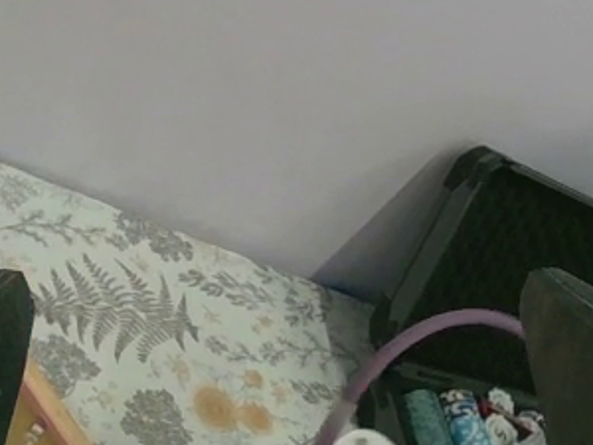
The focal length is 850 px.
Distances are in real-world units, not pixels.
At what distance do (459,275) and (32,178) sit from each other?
0.383 meters

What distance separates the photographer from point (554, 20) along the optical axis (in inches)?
26.89

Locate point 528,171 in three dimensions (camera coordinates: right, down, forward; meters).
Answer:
(0.205, -0.046, 0.752)

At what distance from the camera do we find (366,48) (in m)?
0.677

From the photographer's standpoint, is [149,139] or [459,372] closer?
[149,139]

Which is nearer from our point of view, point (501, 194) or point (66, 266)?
point (66, 266)

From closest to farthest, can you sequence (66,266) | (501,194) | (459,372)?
(66,266), (501,194), (459,372)

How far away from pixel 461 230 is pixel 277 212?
6.82 inches

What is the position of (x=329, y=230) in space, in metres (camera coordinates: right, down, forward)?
(0.031, 0.007, 0.833)

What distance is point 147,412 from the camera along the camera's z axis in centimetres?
64.5

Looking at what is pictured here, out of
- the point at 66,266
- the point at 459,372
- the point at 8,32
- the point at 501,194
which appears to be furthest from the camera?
the point at 459,372

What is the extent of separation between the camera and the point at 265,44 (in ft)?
2.170

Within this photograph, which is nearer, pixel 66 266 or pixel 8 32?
pixel 8 32

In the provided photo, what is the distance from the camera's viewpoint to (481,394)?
82.7cm

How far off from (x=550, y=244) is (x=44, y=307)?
1.491ft

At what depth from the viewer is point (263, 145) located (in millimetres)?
739

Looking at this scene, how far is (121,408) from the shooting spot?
63.2 cm

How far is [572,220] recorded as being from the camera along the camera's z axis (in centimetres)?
79.4

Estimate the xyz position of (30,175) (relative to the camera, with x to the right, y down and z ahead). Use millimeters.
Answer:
(-227, -41, 722)

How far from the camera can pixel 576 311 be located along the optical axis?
124mm

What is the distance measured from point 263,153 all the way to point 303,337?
18.4cm

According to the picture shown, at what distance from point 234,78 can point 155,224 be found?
0.174m

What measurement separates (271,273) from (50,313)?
25.5 centimetres
